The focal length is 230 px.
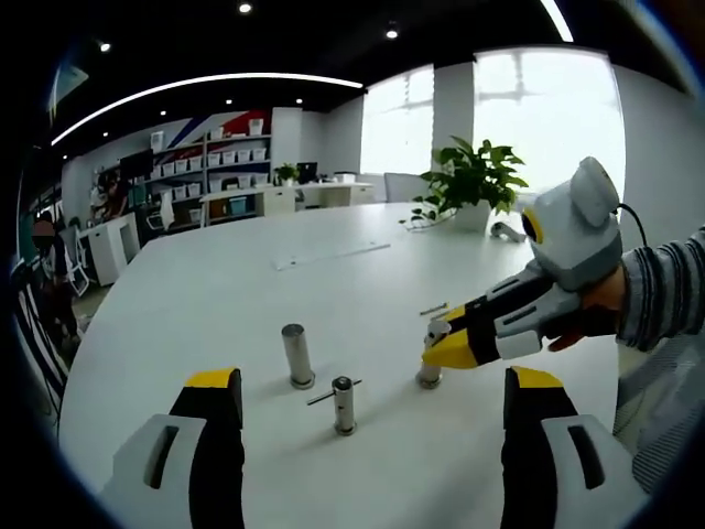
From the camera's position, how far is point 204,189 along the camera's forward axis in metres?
3.892

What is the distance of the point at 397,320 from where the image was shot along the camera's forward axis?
306mm

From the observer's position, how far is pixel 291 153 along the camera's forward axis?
189.84 inches

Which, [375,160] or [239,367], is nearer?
[239,367]

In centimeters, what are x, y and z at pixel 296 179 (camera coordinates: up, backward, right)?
(135.5, -320.3, -104.2)

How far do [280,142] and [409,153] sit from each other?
3.163 m

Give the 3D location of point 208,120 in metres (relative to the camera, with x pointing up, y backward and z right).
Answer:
(3.415, -3.607, -3.620)

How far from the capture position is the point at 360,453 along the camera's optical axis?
0.137 meters

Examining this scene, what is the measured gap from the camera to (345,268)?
1.501ft

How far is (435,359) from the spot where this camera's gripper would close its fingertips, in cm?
7.8

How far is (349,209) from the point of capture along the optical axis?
1105 millimetres

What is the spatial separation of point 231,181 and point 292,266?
5.050m

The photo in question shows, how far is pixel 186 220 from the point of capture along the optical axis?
12.544ft

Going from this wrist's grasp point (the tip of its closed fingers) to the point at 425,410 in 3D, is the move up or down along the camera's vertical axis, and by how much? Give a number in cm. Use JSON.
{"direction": "down", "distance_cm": 6.6}

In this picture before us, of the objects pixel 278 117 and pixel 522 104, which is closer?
pixel 522 104

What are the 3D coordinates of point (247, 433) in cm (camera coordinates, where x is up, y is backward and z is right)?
(-13.5, -13.8, -9.8)

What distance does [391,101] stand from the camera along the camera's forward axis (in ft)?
11.175

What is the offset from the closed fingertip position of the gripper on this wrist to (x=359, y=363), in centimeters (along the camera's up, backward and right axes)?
(-3.9, -11.5, -1.1)

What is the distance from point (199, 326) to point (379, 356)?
0.800 feet

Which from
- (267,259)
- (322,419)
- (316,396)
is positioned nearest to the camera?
(322,419)

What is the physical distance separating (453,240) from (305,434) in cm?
65.7

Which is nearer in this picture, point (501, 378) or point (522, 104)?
point (501, 378)

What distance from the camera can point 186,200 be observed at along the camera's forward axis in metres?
3.754

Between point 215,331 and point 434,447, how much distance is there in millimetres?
282

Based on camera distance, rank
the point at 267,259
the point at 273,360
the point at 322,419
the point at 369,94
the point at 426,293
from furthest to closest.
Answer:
the point at 369,94 → the point at 267,259 → the point at 426,293 → the point at 273,360 → the point at 322,419

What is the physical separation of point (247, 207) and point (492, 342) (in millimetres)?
5049

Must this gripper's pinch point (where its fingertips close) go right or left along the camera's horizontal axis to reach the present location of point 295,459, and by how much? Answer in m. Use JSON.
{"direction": "left", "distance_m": 0.057}
